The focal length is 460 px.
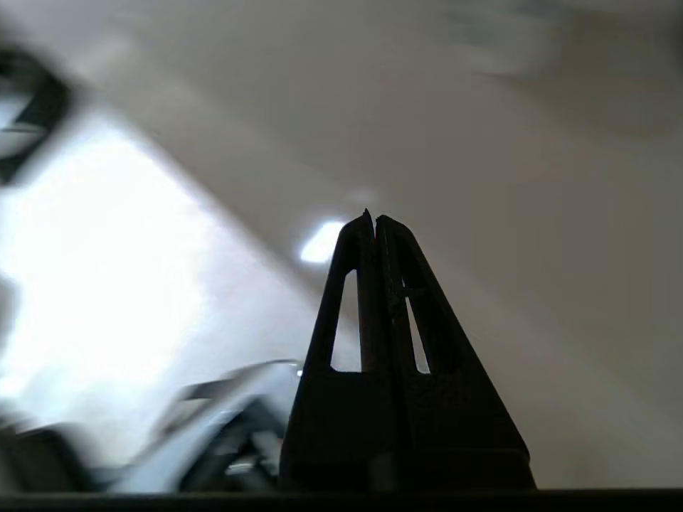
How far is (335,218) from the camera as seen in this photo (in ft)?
0.95

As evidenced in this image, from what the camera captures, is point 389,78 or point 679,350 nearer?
point 679,350

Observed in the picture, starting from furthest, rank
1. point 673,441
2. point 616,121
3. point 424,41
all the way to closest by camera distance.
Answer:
point 424,41 → point 616,121 → point 673,441

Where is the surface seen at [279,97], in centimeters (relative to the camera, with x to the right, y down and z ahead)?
(-4.7, -12.0, 35.2)

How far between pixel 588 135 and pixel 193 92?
0.31m

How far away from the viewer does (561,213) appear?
0.763ft

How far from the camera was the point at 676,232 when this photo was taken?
0.21 metres

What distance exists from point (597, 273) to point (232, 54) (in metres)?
0.33

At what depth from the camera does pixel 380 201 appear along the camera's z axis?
0.28 m

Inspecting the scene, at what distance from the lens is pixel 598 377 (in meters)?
0.20

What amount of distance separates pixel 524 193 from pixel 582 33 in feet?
0.35

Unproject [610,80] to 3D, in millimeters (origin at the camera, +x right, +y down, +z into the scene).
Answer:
(144, -94, 249)

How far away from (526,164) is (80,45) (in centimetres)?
52.3

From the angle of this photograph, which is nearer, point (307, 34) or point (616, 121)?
point (616, 121)

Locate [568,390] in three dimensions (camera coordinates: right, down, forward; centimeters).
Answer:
(9.9, 5.8, 20.3)

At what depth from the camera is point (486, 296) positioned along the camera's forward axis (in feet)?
0.76

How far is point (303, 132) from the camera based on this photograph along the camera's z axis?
0.33 meters

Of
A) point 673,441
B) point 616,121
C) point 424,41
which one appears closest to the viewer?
point 673,441

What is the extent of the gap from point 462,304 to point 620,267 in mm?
73

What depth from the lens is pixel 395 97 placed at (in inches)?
12.03

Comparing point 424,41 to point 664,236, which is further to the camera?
point 424,41

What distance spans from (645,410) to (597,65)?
18.1cm

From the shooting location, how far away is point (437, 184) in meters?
0.27
